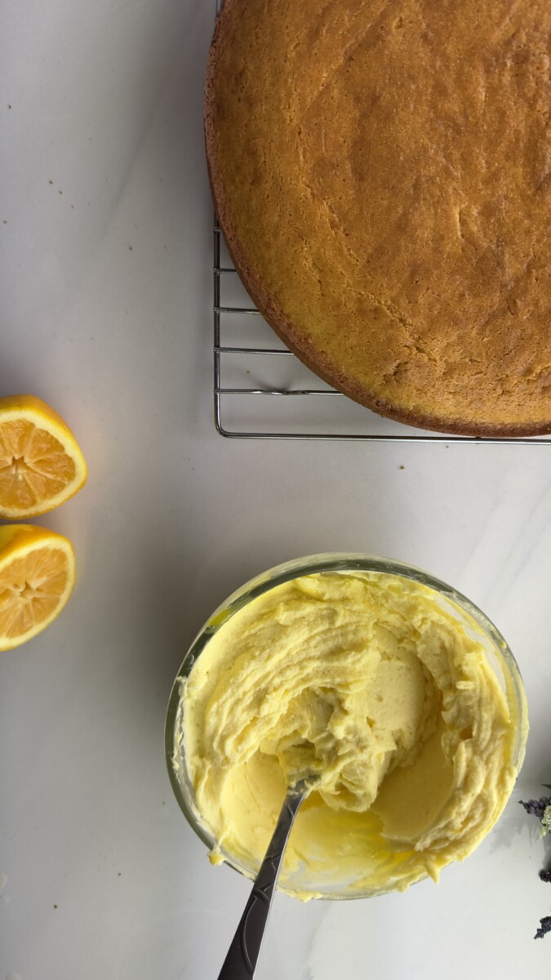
Can you tell me which is farther away, the surface at (349, 113) or the surface at (291, 734)?
the surface at (291, 734)

Distance of the yellow buttercream frosting from the lens? Roughly is fine.
43 centimetres

What's the distance to the surface at (91, 438) from the camera position? Roughly is fine.
45 centimetres

I want to know how far the glass bowl is from the camera. Roughly is fine.
42 centimetres

